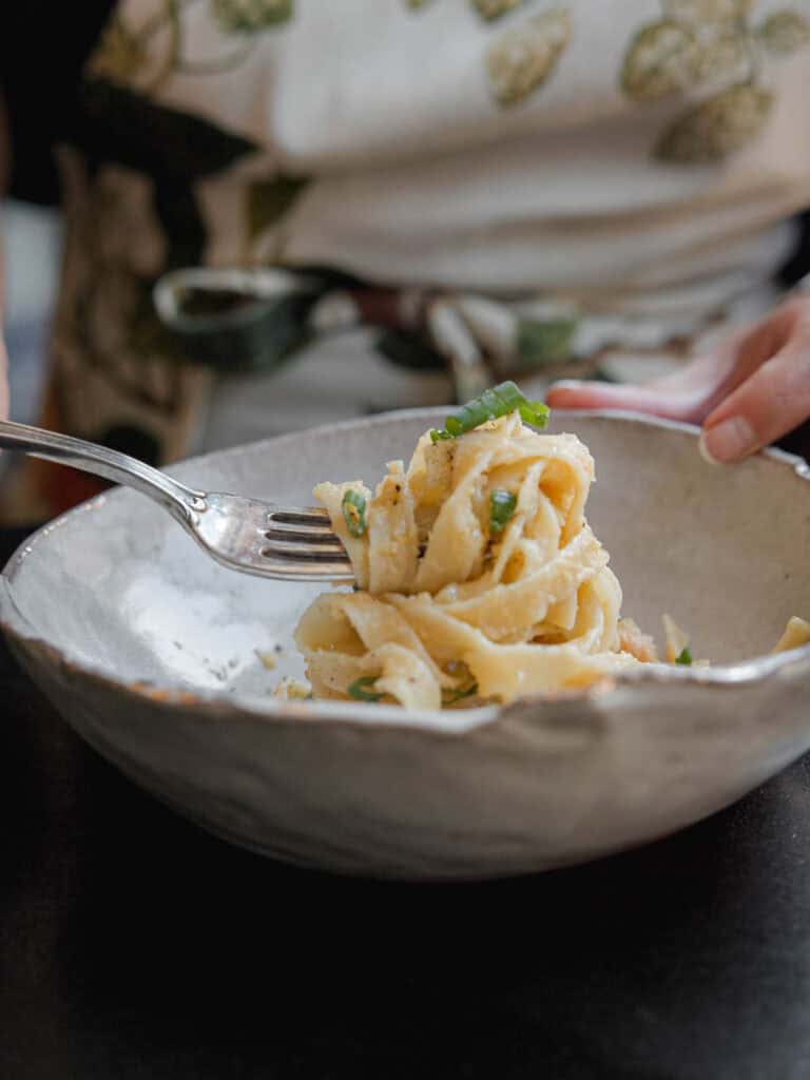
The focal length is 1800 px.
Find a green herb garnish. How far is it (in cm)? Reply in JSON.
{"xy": [493, 411], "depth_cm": 48.4}
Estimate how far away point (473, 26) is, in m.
0.690
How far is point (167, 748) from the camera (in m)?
0.392
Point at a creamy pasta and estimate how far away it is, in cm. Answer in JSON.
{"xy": [470, 577], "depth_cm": 48.0}
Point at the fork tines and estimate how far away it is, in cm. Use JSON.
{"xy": [304, 538], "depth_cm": 49.7}
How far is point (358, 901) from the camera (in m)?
0.423
